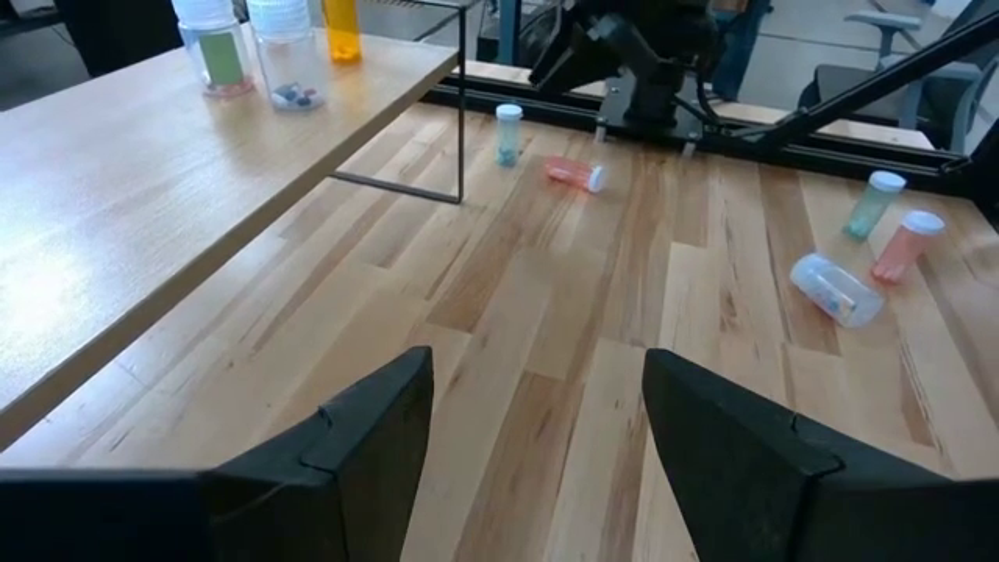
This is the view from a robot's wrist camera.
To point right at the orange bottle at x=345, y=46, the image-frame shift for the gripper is up.
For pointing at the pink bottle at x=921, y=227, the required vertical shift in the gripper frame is down.
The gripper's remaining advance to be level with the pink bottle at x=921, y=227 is 29.3 centimeters.
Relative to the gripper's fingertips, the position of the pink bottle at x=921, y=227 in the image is higher.
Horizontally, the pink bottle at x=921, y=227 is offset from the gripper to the right.
